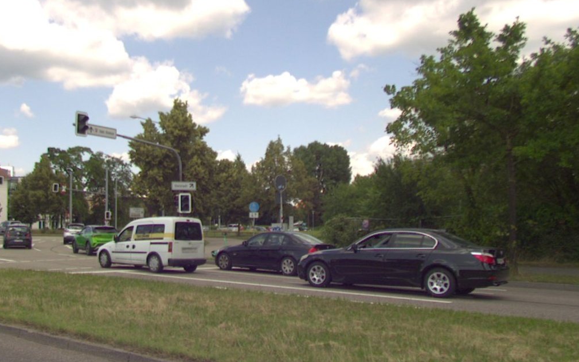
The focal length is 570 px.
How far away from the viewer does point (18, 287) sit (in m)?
10.7

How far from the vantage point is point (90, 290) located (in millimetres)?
10496

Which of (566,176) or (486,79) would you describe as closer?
(486,79)

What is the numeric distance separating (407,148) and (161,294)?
1698cm

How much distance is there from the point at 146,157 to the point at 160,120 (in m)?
3.14

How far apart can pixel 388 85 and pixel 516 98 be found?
3805mm

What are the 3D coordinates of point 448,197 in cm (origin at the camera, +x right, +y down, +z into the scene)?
(588, 62, 2294)

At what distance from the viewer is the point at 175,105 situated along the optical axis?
4170cm

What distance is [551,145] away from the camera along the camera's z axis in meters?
17.3

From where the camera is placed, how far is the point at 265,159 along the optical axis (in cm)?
5131

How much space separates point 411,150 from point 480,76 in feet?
23.7

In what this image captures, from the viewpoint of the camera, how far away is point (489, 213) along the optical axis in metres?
23.9

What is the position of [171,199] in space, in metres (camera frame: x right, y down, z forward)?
(-8.27, 1.22, 39.11)

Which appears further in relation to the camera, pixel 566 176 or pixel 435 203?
pixel 435 203

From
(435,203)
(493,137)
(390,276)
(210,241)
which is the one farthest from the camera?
(435,203)

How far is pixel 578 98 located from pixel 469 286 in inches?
320

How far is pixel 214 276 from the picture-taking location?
17578mm

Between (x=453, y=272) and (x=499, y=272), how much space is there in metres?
0.92

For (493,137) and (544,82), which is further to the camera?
(493,137)

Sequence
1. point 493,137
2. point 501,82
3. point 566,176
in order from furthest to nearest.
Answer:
point 566,176 > point 493,137 > point 501,82

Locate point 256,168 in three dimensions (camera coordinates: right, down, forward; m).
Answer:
(-3.24, -1.15, 53.64)

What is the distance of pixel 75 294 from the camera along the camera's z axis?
9.87m

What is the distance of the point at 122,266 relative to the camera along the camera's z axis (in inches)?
719
